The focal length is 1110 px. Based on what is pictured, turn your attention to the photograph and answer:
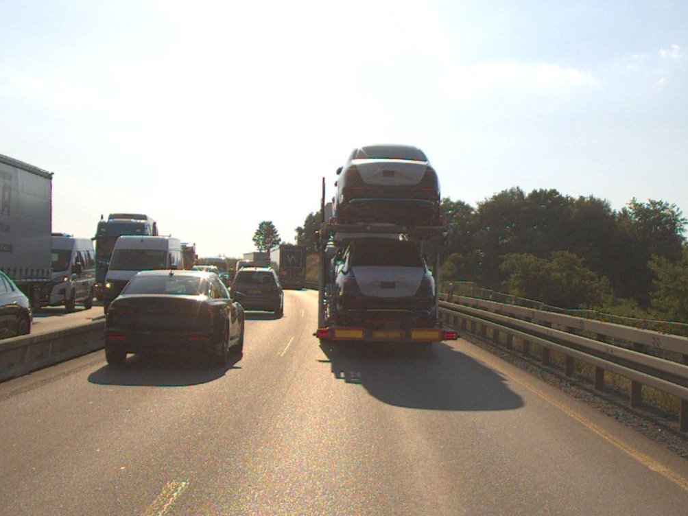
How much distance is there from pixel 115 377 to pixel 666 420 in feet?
25.2

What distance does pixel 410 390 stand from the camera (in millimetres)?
14355

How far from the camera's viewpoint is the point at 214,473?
839cm

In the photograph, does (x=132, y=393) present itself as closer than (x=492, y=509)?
No

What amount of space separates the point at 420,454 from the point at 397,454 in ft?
0.88

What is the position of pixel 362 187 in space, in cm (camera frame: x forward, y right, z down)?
(1939, 32, -117)

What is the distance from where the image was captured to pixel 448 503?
7292mm

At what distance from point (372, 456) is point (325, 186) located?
17413 millimetres

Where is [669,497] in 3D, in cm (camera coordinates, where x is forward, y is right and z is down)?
(758, 225, 158)

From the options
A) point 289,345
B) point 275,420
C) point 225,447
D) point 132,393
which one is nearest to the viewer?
point 225,447

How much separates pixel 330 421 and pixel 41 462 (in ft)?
11.3

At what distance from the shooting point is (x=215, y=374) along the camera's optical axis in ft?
53.8

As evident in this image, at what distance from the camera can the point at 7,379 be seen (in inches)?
586

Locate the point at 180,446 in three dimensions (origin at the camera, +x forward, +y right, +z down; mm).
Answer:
(9723, -1423, 1562)

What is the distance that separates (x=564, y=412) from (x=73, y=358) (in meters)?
9.36

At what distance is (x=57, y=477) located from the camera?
26.7 ft

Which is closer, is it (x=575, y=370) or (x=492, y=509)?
(x=492, y=509)

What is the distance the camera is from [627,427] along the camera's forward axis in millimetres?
11073

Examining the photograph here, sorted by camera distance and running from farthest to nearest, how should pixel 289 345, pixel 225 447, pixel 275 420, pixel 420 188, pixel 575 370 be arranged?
pixel 289 345, pixel 420 188, pixel 575 370, pixel 275 420, pixel 225 447

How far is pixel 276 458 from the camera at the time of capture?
8.90 meters

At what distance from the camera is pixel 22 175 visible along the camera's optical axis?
28198 mm

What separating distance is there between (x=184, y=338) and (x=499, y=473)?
27.1 feet

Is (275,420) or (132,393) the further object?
(132,393)
